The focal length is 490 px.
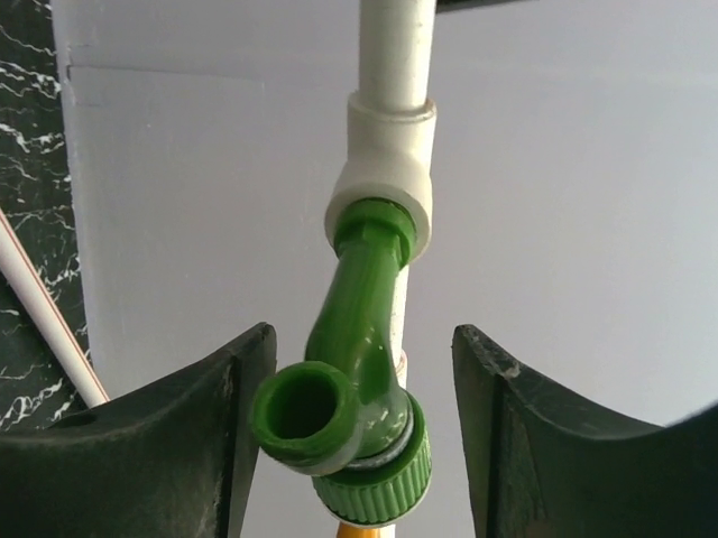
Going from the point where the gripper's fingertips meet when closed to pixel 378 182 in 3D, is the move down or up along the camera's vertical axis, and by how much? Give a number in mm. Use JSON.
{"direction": "up", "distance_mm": 48}

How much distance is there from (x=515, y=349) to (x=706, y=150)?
1.175 ft

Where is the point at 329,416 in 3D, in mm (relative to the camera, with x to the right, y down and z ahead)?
(-6, 30, 98)

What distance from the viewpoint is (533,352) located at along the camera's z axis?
68.2 cm

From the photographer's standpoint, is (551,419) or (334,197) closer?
(551,419)

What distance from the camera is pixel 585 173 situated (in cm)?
61.3

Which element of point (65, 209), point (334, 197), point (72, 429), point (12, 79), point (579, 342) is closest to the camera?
point (72, 429)

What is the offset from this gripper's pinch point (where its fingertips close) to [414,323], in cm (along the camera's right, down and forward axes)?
(7.7, 5.7, 52.6)

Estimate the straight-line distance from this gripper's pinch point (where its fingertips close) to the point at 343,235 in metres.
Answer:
0.033

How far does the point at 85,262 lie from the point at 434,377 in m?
0.494

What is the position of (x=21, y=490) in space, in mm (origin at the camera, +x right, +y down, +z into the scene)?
(-33, 22, 50)

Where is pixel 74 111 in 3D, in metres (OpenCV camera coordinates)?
(-0.342, -0.190, 0.604)

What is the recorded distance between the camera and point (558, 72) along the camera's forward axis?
583mm

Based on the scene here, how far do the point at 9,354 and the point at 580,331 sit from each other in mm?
692

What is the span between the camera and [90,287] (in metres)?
0.658

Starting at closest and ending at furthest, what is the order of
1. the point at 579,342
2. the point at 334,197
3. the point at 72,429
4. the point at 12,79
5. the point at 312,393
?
the point at 72,429 → the point at 312,393 → the point at 334,197 → the point at 12,79 → the point at 579,342

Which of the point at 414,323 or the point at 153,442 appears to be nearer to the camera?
the point at 153,442

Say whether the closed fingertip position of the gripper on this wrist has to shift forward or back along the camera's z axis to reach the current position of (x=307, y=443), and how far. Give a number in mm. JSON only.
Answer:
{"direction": "back", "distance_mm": 62}

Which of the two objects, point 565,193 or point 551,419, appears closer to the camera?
point 551,419

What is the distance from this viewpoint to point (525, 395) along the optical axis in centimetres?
8.5

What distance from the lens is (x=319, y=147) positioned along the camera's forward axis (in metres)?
0.615

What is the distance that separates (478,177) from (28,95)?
516 millimetres

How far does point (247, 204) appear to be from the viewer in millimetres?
635

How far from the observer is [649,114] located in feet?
1.933

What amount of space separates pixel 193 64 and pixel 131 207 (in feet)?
0.642

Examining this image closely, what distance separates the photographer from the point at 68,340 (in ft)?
1.890

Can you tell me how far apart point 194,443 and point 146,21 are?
632 mm
